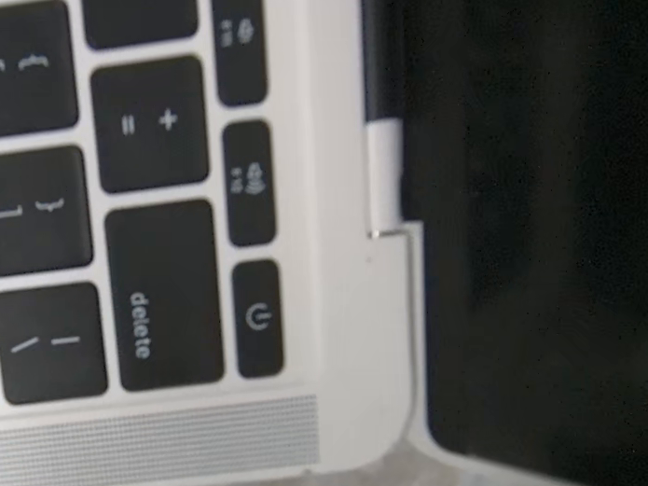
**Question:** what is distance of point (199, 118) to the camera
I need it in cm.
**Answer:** 9.8

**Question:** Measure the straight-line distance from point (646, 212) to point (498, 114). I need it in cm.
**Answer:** 2.1

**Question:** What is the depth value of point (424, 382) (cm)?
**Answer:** 11.1

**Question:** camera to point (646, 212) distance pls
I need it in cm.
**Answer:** 8.7

